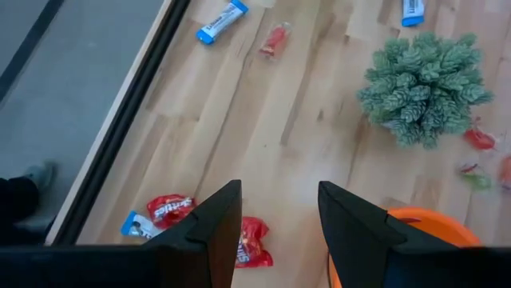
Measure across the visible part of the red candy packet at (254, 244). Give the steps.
Real span ≈ 6.7 cm
Edges: (254, 218), (254, 267)
Span in the image = 267 − 218 = 49 px
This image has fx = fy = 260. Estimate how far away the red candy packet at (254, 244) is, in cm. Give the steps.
Depth = focal length × real span ÷ span in the image = 260 × 6.7 ÷ 49 = 35.6 cm
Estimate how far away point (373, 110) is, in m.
0.33
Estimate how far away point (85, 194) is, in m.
0.38
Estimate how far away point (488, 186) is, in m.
0.40
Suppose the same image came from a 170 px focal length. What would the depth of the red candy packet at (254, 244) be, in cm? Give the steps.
Depth = focal length × real span ÷ span in the image = 170 × 6.7 ÷ 49 = 23.2 cm
